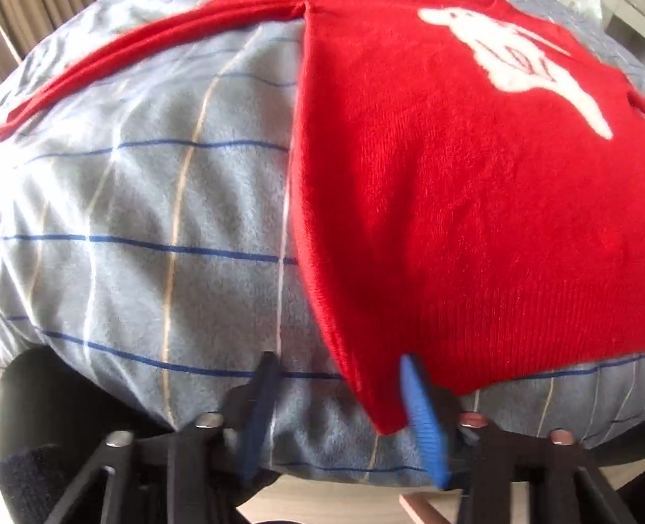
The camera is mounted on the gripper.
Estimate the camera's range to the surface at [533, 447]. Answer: 5.7 cm
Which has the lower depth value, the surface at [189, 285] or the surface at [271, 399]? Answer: The surface at [271, 399]
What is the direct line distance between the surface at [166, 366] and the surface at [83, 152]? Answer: 13.9 cm
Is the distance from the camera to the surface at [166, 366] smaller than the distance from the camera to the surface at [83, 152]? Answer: Yes
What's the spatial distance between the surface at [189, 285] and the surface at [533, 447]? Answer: 13.3 cm
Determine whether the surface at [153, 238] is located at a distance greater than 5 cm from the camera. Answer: Yes
